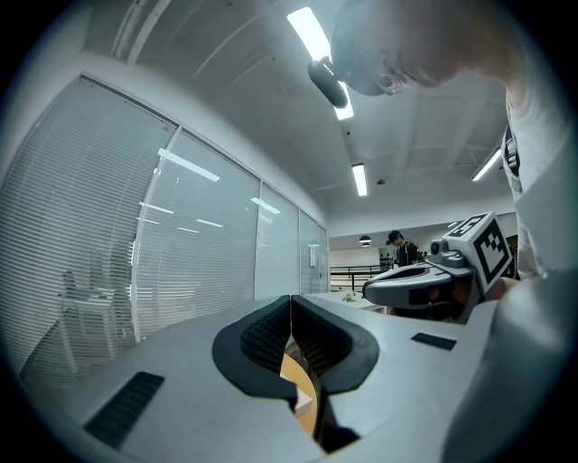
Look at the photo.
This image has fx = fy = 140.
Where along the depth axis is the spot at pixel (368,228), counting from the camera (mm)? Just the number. 3809
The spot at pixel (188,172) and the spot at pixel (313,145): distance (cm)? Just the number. 227.7
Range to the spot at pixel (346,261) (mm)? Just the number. 5328
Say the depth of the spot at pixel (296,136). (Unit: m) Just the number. 2.214
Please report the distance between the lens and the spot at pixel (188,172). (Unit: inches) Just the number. 39.4
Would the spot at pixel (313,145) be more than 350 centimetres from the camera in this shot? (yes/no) no
